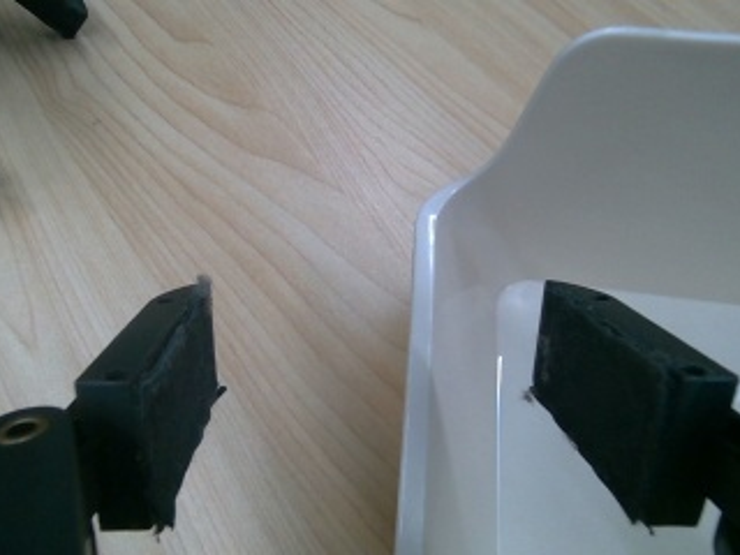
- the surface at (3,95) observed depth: 22.2 cm.
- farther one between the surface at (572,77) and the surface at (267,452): The surface at (267,452).
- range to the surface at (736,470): 6.7 cm.
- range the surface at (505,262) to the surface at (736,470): 13.1 cm.
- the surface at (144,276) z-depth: 19.4 cm.
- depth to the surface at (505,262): 19.5 cm.
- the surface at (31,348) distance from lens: 17.8 cm.
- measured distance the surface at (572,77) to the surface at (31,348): 19.9 cm.
